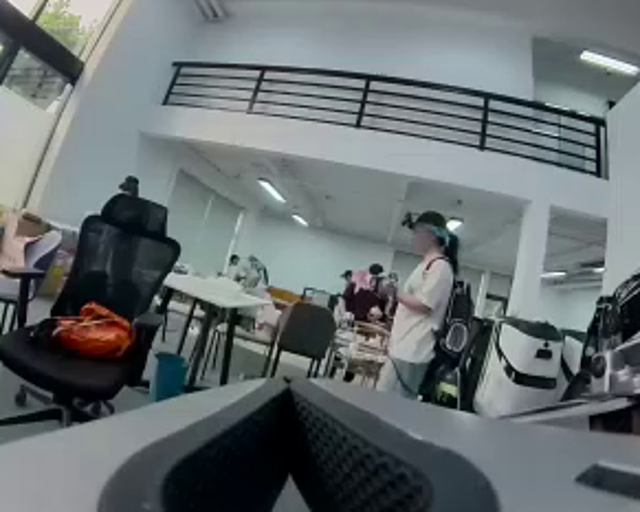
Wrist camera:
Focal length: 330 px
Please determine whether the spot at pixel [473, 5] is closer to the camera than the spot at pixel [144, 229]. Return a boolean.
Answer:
False
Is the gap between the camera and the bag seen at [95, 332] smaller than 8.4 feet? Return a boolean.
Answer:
True
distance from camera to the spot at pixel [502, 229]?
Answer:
18.1 feet
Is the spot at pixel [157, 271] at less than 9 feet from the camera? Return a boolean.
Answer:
True
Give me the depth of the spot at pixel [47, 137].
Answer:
10.5 feet
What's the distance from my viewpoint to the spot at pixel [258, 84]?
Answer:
13.8 feet
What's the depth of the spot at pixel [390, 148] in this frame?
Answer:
12.1 feet
